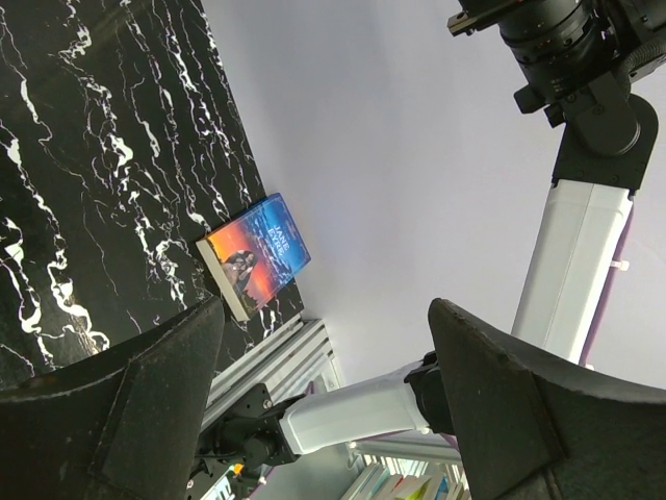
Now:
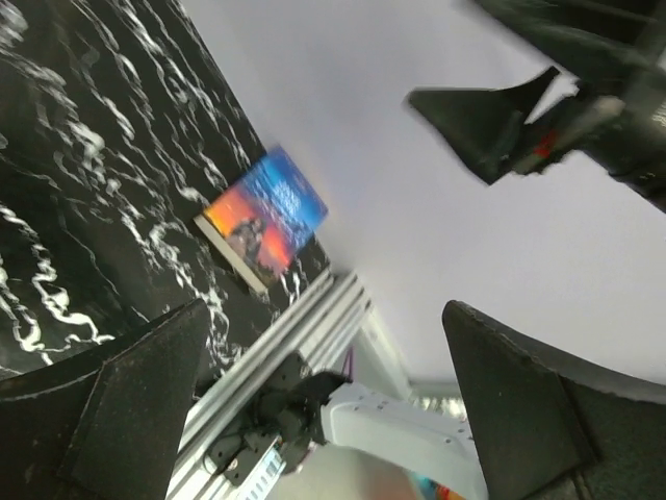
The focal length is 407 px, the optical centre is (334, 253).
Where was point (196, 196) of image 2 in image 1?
[201, 221]
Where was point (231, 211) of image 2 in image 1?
[230, 241]
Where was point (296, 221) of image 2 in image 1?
[282, 262]
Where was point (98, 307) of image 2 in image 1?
[97, 305]
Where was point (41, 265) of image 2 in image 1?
[57, 253]
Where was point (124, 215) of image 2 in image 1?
[138, 224]
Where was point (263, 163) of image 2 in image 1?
[263, 205]
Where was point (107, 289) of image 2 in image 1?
[109, 288]
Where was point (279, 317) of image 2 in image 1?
[252, 348]
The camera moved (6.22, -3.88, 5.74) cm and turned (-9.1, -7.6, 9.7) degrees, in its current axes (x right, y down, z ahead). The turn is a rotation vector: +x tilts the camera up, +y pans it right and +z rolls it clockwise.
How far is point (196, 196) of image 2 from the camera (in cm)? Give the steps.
Same point in image 1: (201, 221)
Lens distortion: small
With the camera's turn undone = (201, 221) rotated by (9.1, 7.6, -9.7) degrees = (248, 175)
Parallax in x = 248 − 196 = 52 px
Pixels from centre = 248 − 334 = -86 px
Depth = (focal length × move right − pixels from centre × move ahead) / parallax = (407 × 6.22 − (-86) × 5.74) / 52 = (2531.54 − (-493.64)) / 52 = 3025.18 / 52 = 58.2 cm
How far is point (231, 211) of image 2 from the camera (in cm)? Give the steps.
Same point in image 1: (230, 241)
Lens distortion: small
With the camera's turn undone = (230, 241) rotated by (9.1, 7.6, -9.7) degrees = (279, 190)
Parallax in x = 279 − 231 = 48 px
Pixels from centre = 279 − 334 = -55 px
Depth = (focal length × move right − pixels from centre × move ahead) / parallax = (407 × 6.22 − (-55) × 5.74) / 48 = (2531.54 − (-315.7)) / 48 = 2847.24 / 48 = 59.3 cm
